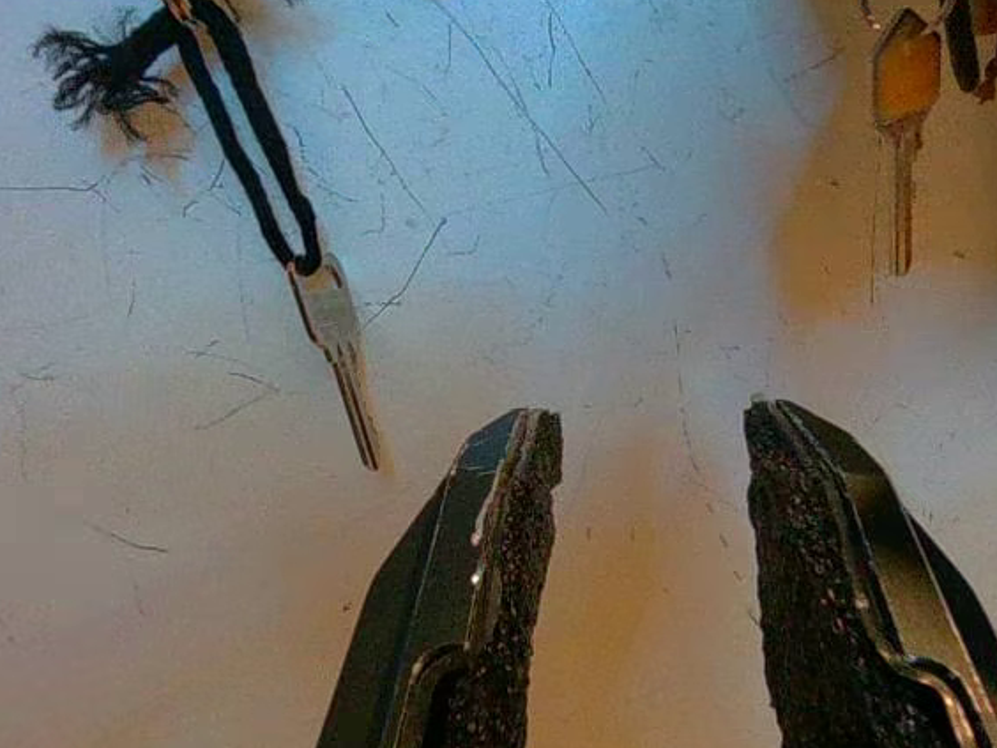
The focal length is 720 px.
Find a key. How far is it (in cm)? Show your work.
Location: (326, 305)
Endpoints: (315, 274), (377, 460)
Size in pixels = sqrt((377 - 315)**2 + (460 - 274)**2) = 196 px
True size ~ 3.7 cm
Distance from the camera = focal length * true size / size in pixels = 720 * 3.7 / 196 = 13.6 cm
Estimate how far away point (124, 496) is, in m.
0.133
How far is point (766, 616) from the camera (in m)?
0.099
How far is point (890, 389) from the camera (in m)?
0.155
